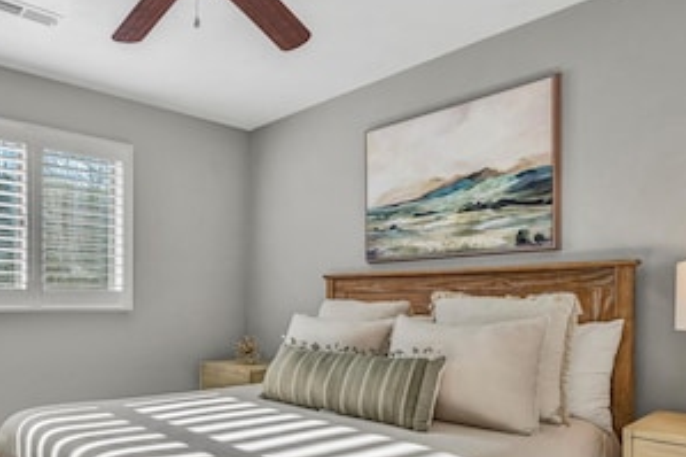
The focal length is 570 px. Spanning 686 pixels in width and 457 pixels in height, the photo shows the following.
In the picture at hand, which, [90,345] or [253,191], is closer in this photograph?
[90,345]

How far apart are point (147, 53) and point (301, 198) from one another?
61.0 inches

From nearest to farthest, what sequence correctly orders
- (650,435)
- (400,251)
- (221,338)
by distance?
(650,435)
(400,251)
(221,338)

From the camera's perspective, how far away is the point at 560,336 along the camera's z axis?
258 centimetres

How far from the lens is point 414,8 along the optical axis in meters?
3.11

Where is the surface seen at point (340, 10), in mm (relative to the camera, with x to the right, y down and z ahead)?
(-64, -1050, 3058)

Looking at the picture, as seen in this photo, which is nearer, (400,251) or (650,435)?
(650,435)

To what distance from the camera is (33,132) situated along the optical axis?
332 cm

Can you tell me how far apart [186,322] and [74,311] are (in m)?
0.92

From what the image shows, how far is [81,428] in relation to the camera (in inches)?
74.5

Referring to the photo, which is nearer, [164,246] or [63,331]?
[63,331]

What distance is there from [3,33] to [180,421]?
232 cm

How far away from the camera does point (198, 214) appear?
14.2 feet

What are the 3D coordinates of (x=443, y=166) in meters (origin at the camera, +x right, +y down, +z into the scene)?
(0.52, -0.32, 3.55)

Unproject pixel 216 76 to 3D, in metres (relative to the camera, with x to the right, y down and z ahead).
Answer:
(-0.85, -0.94, 3.70)

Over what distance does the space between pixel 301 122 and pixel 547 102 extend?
1.80m

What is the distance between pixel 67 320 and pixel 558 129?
3.01m

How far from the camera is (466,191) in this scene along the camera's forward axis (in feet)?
11.3

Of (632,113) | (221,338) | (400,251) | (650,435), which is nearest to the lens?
(650,435)

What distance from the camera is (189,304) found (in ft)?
13.7

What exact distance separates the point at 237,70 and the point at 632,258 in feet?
7.73

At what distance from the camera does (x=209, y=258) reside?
4359mm

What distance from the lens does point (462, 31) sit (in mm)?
3396
